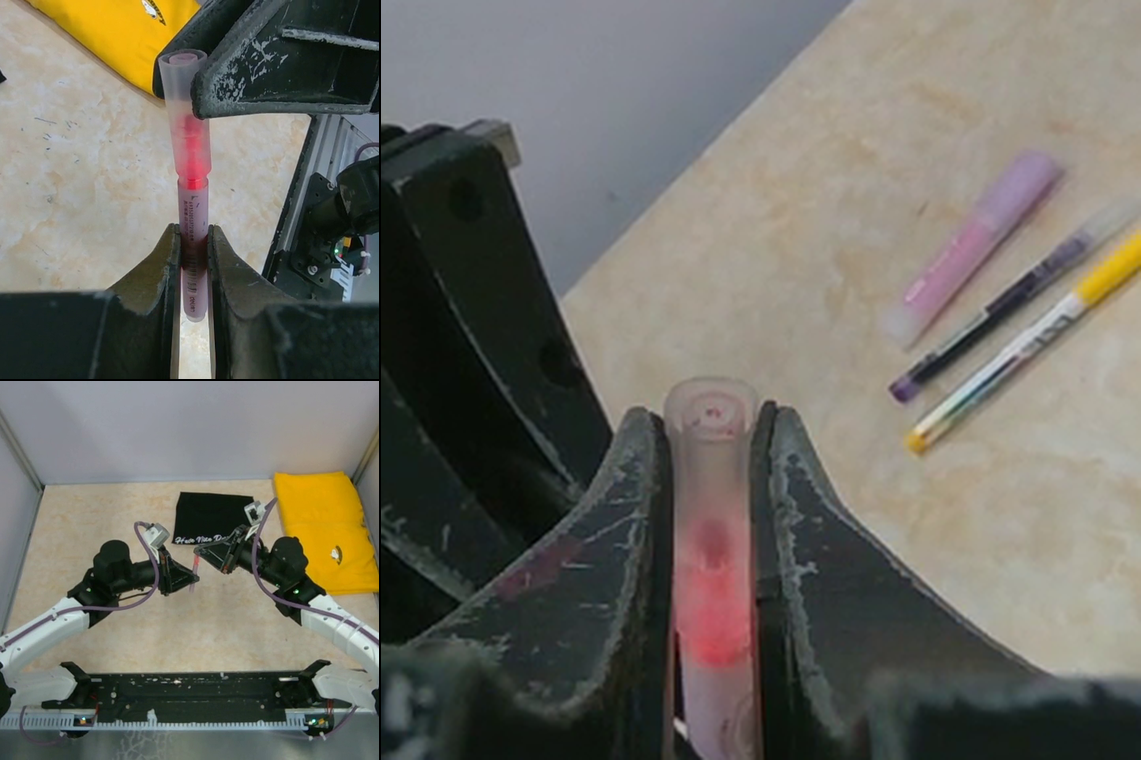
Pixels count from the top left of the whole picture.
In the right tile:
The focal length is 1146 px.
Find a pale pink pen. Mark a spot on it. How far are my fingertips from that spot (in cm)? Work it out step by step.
Where the fingertips would meet: at (725, 432), depth ≈ 14.9 cm
Pale pink pen: at (978, 246), depth ≈ 55.1 cm
Ahead = object depth - fingertip depth = 55.1 - 14.9 = 40.2 cm
Right of the fingertips ≈ 11.1 cm
Down from the fingertips ≈ -3.4 cm
Total distance = sqrt(ahead^2 + right^2 + down^2) = sqrt(40.2^2 + 11.1^2 + (-3.4)^2) = 41.8 cm
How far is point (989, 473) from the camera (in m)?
0.483
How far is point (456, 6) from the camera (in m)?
0.724
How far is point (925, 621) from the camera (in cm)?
8.2
